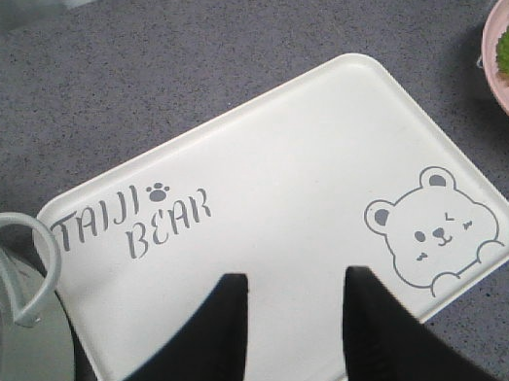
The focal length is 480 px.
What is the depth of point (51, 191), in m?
0.43
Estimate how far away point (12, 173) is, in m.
0.44
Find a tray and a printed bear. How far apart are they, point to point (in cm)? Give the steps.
Tray: at (328, 174), depth ≈ 45.4 cm
Printed bear: at (436, 230), depth ≈ 43.7 cm
Offset across the image ≈ 10.9 cm
Depth offset = 45.4 - 43.7 = 1.7 cm
Total distance = sqrt(offset across the image^2 + depth offset^2) = sqrt(10.9^2 + 1.7^2) = 11.0 cm
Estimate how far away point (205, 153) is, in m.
0.46
